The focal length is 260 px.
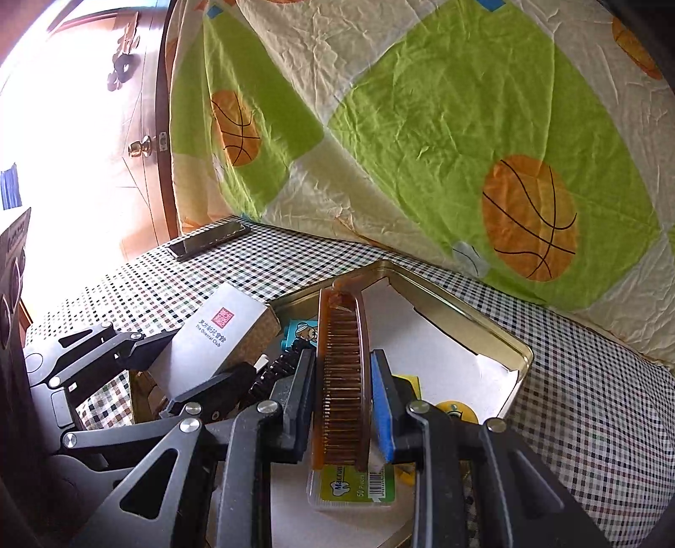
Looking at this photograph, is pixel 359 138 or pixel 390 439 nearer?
pixel 390 439

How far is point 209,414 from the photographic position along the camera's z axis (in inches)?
3.75

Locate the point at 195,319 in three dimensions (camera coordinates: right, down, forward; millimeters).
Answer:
(-85, 17, 134)

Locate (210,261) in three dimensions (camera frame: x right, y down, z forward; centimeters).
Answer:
(-20.6, -4.5, 37.3)

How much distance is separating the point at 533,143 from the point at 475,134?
7.6 centimetres

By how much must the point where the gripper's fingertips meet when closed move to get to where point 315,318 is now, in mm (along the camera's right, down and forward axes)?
(-26, -8, 130)

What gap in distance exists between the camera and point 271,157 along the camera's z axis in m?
0.40

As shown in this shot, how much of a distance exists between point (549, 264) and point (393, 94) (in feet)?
0.99

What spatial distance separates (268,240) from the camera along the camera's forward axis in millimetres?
447

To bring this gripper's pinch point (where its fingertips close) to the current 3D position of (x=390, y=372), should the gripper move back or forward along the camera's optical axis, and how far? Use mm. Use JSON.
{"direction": "back", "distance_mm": 30}

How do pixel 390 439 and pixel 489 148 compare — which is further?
pixel 489 148

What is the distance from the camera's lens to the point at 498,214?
0.27 meters

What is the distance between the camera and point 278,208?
44.3cm

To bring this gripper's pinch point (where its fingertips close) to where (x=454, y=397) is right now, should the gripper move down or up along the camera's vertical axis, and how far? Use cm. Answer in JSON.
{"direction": "down", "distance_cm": 5.7}

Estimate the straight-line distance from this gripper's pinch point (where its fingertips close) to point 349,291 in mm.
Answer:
37

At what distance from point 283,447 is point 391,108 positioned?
1.166 feet

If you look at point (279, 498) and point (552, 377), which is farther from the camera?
point (552, 377)

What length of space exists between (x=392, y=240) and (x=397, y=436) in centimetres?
36.1

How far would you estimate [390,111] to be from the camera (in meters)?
0.27

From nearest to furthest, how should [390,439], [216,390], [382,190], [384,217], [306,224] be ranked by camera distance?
[390,439] → [216,390] → [382,190] → [384,217] → [306,224]

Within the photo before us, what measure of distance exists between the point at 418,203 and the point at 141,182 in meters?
0.80

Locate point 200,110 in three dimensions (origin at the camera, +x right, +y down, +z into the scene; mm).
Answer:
(-312, -400, 409)

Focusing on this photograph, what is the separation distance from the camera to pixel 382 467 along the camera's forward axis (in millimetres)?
125

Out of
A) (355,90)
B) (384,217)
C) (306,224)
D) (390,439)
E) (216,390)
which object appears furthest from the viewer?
(306,224)

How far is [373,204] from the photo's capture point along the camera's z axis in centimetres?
37.9

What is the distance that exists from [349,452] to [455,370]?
16.3 cm

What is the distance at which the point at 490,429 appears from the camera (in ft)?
0.20
